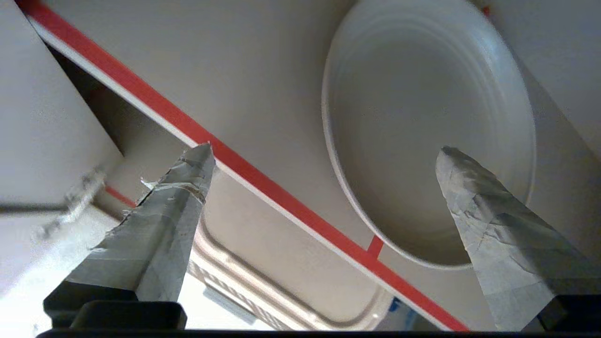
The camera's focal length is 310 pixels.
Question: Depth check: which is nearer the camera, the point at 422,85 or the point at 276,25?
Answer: the point at 276,25

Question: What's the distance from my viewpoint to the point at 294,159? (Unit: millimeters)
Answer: around 187 mm

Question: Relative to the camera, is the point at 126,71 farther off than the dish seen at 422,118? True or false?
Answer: false

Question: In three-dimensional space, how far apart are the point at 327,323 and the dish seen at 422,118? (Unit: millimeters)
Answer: around 204 mm

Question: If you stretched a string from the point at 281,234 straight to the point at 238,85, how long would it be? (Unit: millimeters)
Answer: around 155 mm

